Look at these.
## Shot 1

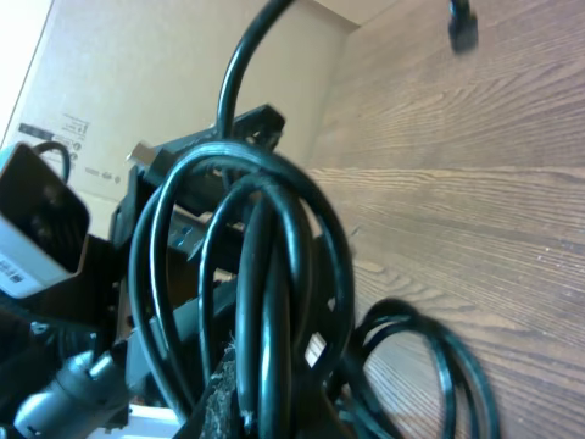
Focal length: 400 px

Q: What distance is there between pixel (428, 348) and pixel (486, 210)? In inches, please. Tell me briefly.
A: About 7.1 inches.
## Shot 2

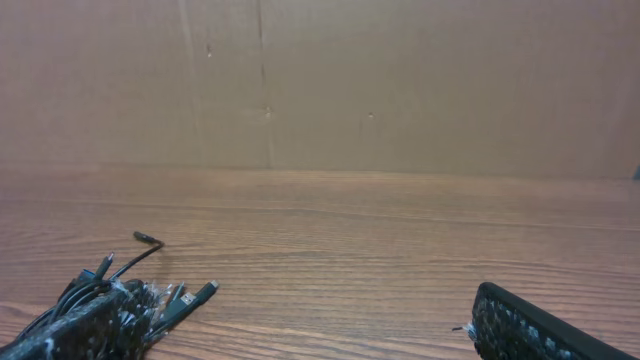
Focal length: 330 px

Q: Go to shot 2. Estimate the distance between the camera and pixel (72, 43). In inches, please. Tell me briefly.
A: 23.7 inches or so.
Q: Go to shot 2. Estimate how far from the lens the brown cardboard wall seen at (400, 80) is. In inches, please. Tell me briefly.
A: 21.9 inches from the camera.
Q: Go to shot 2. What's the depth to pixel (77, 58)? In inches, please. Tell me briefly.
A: Around 24.1 inches.
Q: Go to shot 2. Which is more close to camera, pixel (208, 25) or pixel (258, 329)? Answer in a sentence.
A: The nearer one is pixel (258, 329).
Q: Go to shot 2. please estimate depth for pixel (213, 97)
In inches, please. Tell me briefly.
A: Approximately 24.1 inches.
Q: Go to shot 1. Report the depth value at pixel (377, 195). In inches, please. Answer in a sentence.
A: Its depth is about 27.3 inches.
